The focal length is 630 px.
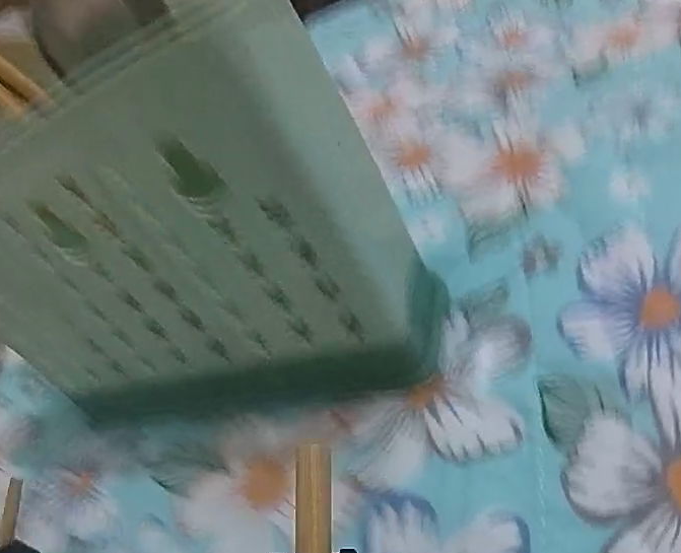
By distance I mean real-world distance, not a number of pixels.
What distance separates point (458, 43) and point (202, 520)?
1.008 feet

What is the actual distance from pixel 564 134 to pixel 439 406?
0.461 ft

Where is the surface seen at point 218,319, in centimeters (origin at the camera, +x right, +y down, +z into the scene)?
(-4.1, 1.4, 21.0)

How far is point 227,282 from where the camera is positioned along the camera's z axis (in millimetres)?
197

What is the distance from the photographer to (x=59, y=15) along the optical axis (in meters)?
0.163

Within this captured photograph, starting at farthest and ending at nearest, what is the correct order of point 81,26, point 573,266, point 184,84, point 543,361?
point 573,266 → point 543,361 → point 81,26 → point 184,84

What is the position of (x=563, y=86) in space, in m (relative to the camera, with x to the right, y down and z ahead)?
(0.108, -0.098, 0.286)

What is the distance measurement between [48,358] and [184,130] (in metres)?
0.149

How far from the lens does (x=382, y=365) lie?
0.209m

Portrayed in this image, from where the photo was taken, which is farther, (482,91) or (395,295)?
(482,91)

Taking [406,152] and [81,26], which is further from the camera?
[406,152]

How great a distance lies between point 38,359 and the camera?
25.3cm

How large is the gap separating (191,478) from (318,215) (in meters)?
0.115

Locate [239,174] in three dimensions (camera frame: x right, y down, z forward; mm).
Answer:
(-26, -28, 164)

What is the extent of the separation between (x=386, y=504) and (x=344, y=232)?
3.24 inches

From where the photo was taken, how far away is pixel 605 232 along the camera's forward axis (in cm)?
21.4

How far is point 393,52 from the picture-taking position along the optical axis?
1.268 feet

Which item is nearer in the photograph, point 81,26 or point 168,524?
point 81,26

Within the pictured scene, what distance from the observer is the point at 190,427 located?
0.239 m

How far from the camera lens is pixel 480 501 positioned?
168 mm

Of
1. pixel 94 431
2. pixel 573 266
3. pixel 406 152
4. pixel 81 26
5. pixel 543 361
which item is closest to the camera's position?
pixel 81 26

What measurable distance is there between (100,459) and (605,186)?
24.1 centimetres

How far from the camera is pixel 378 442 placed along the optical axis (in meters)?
0.197
